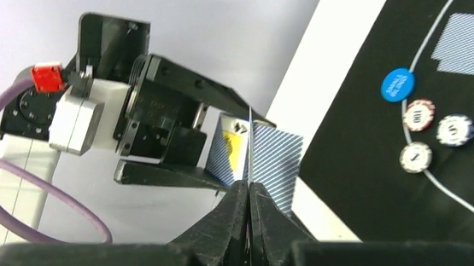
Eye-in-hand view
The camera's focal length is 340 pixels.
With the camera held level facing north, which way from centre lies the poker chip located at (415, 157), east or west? East.
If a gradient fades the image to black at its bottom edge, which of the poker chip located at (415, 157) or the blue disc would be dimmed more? The poker chip.
